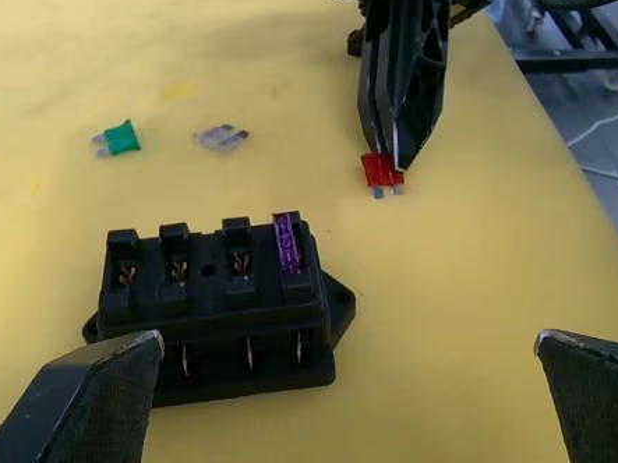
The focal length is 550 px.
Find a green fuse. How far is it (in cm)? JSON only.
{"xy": [120, 138], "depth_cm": 22.6}
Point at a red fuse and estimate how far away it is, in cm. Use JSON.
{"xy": [380, 170], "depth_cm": 20.8}
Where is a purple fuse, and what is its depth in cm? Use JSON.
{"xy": [288, 250], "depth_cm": 14.6}
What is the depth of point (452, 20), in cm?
23.9
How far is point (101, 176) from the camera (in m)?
0.217
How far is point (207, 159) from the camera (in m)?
0.222
